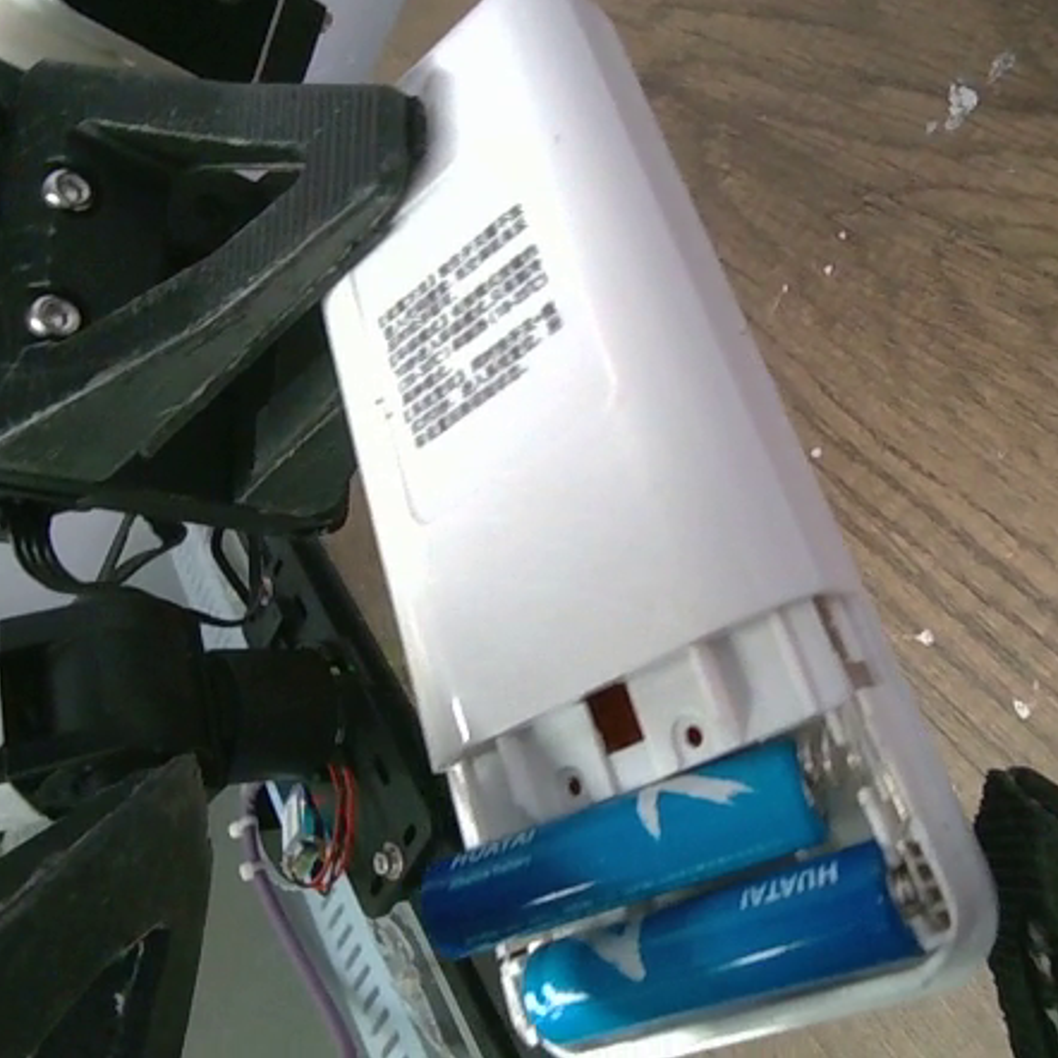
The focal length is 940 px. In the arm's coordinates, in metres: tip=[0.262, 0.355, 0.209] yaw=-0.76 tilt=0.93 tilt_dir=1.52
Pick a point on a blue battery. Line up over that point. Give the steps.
Blue battery: pixel (738, 812)
Going straight down, the gripper lands at: (623, 825)
Error right in the picture ≈ 0.012 m
Error up in the picture ≈ 0.002 m
Picture right, in the arm's axes = (cos(yaw), sin(yaw)) = (cos(-0.76), sin(-0.76)) = (0.725, -0.689)
Picture up, in the arm's axes = (-sin(yaw), cos(yaw)) = (0.689, 0.725)
Move = error right * picture right + error up * picture up = 0.012 * (0.725, -0.689) + 0.002 * (0.689, 0.725) = (0.010, -0.007) m
Target = tip + move = (0.262, 0.355) + (0.010, -0.007) = (0.272, 0.348) m
Distance to move = sqrt(0.010^2 + (-0.007)^2) = 0.012 m
Lined up before moving (within 0.02 m)? 0.012 < 0.02, so yes
